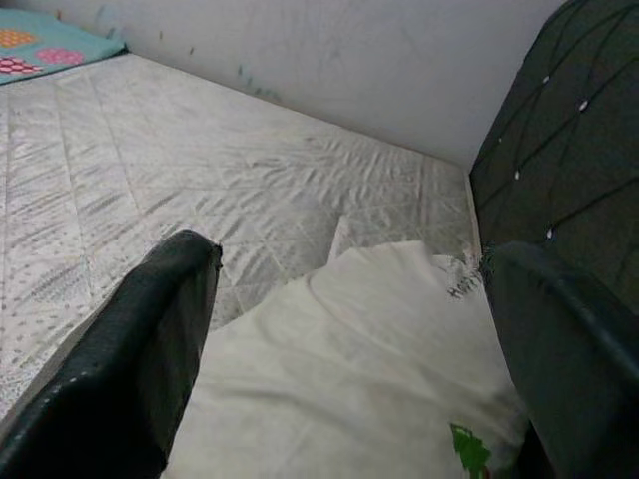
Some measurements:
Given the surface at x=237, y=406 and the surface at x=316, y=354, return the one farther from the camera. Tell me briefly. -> That would be the surface at x=316, y=354.
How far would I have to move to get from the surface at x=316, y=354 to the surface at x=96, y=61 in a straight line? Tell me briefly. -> ~1286 mm
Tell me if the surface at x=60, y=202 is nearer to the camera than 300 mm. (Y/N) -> N
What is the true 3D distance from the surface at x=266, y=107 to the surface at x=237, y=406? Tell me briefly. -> Roughly 1121 mm.
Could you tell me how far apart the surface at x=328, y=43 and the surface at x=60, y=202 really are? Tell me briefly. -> Roughly 887 mm.
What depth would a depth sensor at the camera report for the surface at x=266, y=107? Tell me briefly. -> It's about 1282 mm away.
